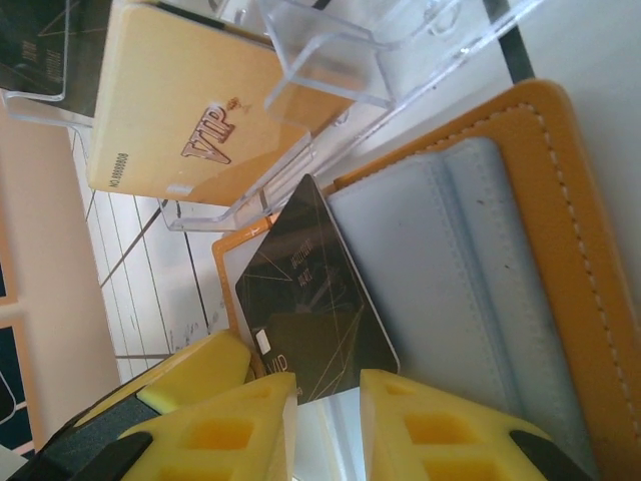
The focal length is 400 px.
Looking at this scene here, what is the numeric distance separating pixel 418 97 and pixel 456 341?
0.053m

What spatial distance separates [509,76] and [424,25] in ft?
0.075

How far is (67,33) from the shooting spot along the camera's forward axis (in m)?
0.106

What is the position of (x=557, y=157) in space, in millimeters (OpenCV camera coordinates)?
(37, -14, 62)

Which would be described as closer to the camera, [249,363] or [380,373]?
[380,373]

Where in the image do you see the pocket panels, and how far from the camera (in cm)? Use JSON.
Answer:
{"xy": [409, 256], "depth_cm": 8.2}

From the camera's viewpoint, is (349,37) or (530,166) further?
(349,37)

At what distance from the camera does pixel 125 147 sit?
4.43 inches

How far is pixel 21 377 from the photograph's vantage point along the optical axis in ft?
1.717

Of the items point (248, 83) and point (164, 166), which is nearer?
point (248, 83)

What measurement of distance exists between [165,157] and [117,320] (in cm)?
43.7

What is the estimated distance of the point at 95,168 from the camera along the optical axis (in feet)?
0.402

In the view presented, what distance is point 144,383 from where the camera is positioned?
138mm

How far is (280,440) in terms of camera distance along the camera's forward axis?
68 millimetres

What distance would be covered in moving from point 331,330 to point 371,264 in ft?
0.086

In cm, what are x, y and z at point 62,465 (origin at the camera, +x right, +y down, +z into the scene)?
(-8.1, 7.0, 12.4)

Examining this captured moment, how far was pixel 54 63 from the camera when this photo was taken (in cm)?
11.5

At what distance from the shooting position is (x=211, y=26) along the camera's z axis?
75mm
